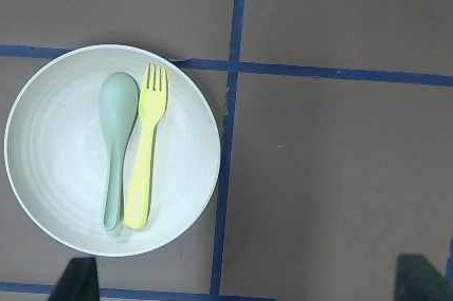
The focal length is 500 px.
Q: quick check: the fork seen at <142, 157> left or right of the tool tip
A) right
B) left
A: B
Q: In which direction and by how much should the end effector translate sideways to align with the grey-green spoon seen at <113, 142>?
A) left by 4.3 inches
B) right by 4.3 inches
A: A
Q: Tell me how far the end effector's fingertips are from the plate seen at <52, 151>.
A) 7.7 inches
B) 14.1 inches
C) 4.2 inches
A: B
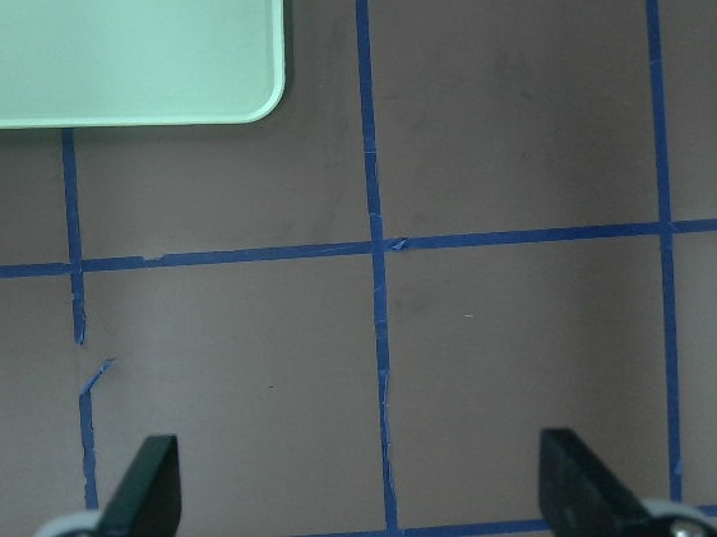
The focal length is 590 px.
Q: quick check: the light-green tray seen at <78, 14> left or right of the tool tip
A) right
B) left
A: B
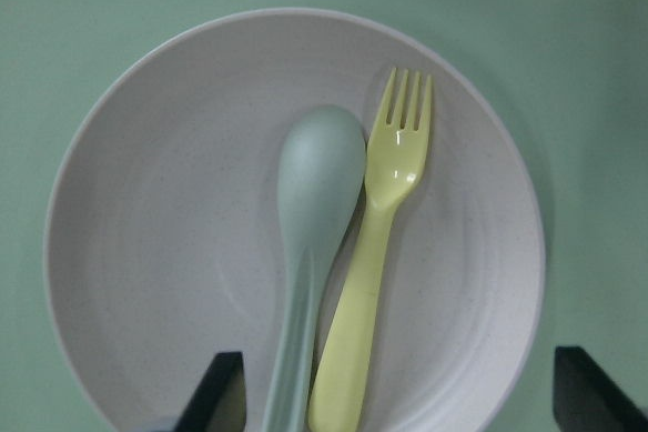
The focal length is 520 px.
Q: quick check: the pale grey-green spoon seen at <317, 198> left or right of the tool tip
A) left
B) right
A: A
